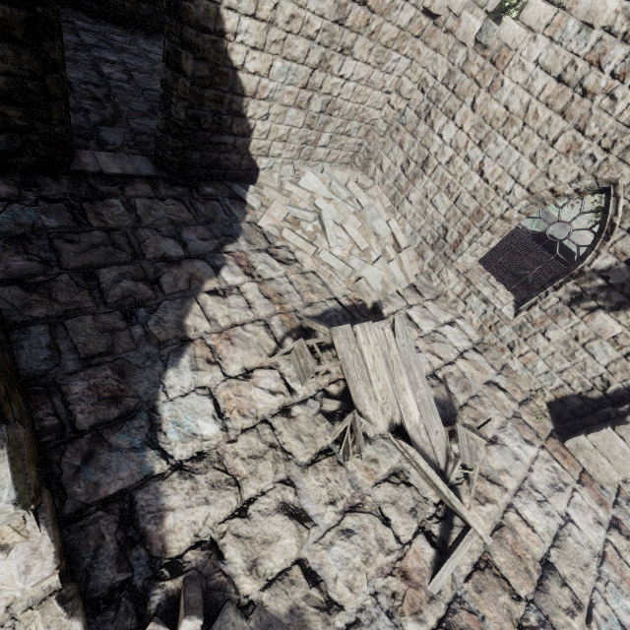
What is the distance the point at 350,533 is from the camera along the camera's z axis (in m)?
4.22

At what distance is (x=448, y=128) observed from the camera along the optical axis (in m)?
7.97

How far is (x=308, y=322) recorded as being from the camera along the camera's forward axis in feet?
20.1

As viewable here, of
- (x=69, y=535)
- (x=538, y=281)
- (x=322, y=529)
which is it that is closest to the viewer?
(x=69, y=535)

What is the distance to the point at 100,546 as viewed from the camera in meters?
3.21

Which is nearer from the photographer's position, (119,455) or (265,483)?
(119,455)

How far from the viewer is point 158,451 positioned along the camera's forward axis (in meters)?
3.92

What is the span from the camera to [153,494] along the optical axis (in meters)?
3.63

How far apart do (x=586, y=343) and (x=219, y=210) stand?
8.66 meters

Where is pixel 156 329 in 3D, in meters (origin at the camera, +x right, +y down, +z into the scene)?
(-2.45, 0.22, 4.86)

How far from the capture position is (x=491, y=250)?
14.7 m

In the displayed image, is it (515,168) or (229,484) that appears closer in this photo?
(229,484)

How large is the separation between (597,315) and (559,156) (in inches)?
134

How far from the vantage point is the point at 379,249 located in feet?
27.1

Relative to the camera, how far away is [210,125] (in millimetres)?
6629

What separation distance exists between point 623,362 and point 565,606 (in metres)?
4.65

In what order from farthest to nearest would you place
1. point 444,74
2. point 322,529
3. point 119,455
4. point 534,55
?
point 444,74
point 534,55
point 322,529
point 119,455

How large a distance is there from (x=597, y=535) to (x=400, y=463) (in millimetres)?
4291

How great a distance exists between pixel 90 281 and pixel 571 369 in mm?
9811

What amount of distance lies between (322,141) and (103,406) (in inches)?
314

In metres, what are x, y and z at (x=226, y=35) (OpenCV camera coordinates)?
(-1.55, -4.90, 5.53)

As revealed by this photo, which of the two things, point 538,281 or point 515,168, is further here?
point 538,281

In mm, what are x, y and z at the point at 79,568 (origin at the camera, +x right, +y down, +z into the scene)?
(-2291, 2463, 3061)
